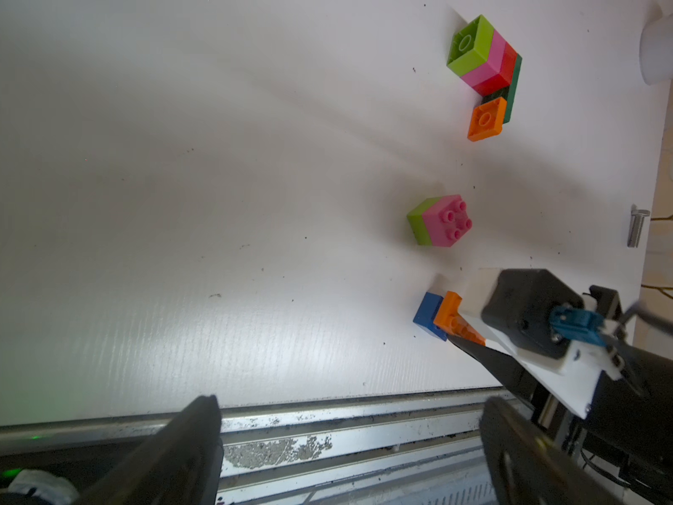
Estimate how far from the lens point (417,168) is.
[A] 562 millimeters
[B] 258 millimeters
B

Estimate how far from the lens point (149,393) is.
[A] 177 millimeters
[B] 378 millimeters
A

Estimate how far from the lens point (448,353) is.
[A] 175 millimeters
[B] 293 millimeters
B

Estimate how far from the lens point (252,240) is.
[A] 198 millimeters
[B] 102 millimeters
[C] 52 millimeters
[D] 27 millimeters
A

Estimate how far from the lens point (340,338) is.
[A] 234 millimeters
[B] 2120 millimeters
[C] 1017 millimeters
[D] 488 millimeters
A

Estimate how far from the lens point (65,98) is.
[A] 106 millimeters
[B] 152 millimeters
B

